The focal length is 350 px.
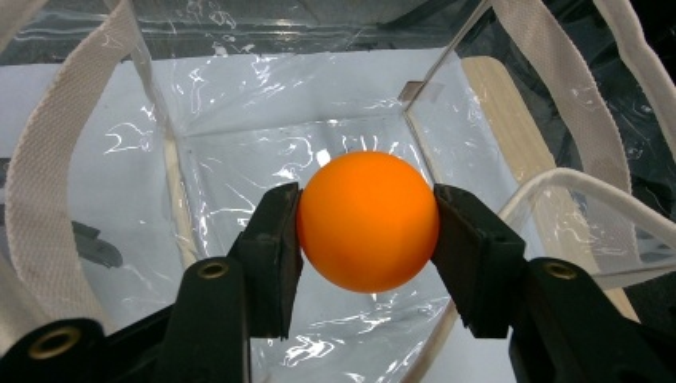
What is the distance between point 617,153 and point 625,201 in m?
0.069

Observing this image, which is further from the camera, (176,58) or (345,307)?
(176,58)

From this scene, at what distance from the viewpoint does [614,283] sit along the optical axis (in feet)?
0.571

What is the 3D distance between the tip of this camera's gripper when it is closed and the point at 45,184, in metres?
0.121

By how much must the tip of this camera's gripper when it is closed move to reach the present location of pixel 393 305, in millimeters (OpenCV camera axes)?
(39, 91, 183)

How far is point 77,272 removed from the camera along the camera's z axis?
0.429 feet

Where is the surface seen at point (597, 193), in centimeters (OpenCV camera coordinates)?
(10.2, 0.1, 13.5)

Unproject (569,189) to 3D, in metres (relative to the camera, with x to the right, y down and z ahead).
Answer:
(0.093, -0.001, 0.137)

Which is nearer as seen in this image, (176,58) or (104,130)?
(104,130)

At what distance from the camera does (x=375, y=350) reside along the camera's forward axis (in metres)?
0.278

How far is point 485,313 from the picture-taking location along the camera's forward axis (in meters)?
0.073

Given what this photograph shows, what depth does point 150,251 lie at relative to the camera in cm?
26.5

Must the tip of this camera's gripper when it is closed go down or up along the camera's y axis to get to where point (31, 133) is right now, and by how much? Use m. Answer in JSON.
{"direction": "up", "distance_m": 0.027}

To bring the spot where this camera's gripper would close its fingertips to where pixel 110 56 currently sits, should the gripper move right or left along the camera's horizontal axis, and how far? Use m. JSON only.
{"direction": "left", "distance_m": 0.108}

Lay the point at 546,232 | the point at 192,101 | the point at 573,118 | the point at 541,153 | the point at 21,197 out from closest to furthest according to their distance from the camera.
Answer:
the point at 21,197 < the point at 573,118 < the point at 192,101 < the point at 546,232 < the point at 541,153

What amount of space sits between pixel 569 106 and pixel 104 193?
1.101 ft

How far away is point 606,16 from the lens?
16.6cm

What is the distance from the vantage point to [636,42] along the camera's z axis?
0.157m

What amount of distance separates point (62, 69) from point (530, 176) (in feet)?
1.355

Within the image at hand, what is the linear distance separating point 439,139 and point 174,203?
0.880 ft

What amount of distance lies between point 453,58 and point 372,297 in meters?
0.312

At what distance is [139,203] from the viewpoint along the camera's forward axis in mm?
276

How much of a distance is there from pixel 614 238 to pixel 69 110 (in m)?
0.256

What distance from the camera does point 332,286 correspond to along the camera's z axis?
28.9 centimetres

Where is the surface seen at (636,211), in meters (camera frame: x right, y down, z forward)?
(0.115, 0.008, 0.132)

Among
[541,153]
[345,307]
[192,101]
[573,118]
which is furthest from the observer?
[541,153]
